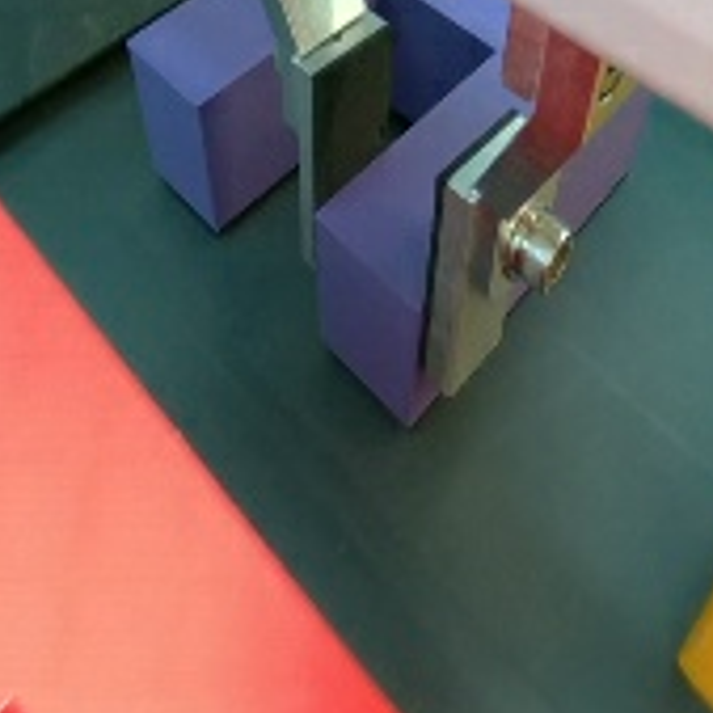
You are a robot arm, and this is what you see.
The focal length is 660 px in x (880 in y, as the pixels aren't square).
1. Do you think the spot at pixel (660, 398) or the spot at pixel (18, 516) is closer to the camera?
The spot at pixel (18, 516)
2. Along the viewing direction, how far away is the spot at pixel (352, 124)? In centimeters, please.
15.7 cm
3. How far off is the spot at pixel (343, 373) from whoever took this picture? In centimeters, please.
16.4 cm
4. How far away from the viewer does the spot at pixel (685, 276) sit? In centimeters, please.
18.0 cm
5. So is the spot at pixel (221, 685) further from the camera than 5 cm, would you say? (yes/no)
Yes
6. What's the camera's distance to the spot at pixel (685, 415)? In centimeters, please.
15.8 cm
